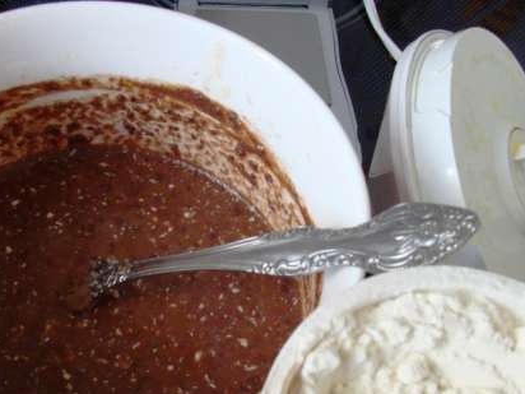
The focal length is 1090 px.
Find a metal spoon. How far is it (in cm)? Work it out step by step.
Location: (315, 249)
Opposite edges: (78, 291), (479, 226)
Size in the image = sqrt((479 - 78)^2 + (291 - 226)^2) = 406 px
Actual size: about 14.0 cm
Depth = focal length * actual size / size in the image = 1090 * 14.0 / 406 = 37.6 cm
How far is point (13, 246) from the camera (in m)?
0.45
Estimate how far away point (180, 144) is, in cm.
47.8
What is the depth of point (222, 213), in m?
0.47
